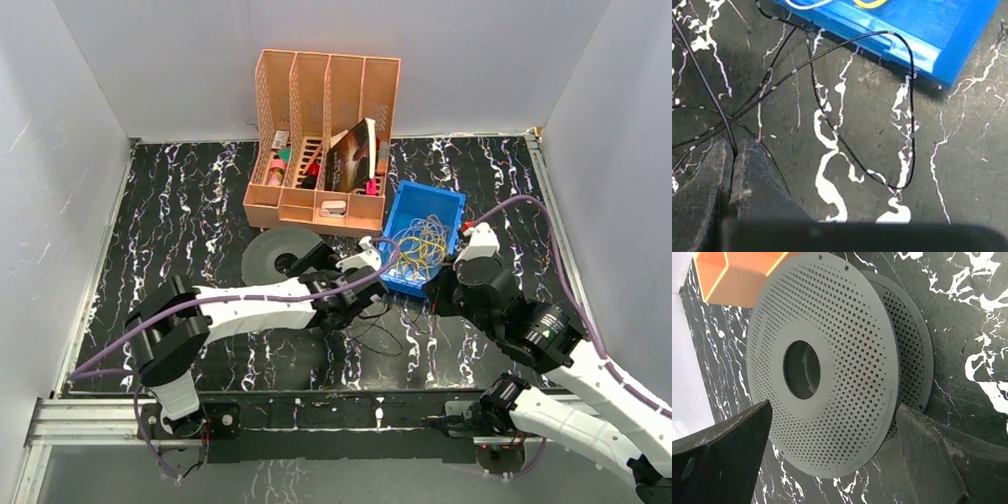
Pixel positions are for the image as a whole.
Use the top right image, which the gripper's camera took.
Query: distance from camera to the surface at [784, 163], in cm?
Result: ~33.9 cm
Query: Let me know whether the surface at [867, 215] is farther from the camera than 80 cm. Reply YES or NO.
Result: NO
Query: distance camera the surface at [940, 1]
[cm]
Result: ~32.2 cm
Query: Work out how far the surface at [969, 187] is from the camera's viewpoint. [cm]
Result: ~32.1 cm
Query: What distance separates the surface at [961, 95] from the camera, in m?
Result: ~0.323 m
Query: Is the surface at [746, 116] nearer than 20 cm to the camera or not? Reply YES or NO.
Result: NO
